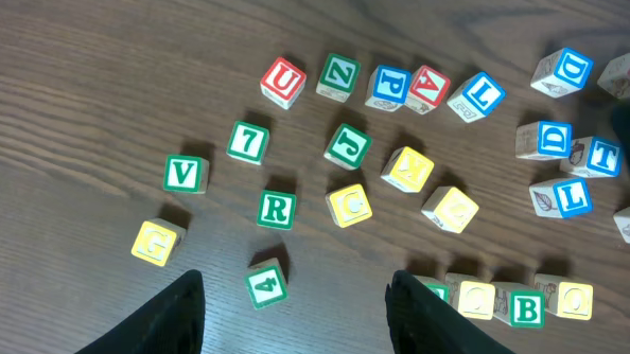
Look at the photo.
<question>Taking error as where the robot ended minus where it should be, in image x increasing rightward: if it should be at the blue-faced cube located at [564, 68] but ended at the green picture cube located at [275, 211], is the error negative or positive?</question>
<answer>Negative.</answer>
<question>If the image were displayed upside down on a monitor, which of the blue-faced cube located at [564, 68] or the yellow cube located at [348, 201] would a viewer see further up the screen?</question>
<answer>The yellow cube.</answer>
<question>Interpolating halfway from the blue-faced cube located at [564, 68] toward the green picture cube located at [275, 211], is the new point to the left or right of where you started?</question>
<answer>Left.</answer>
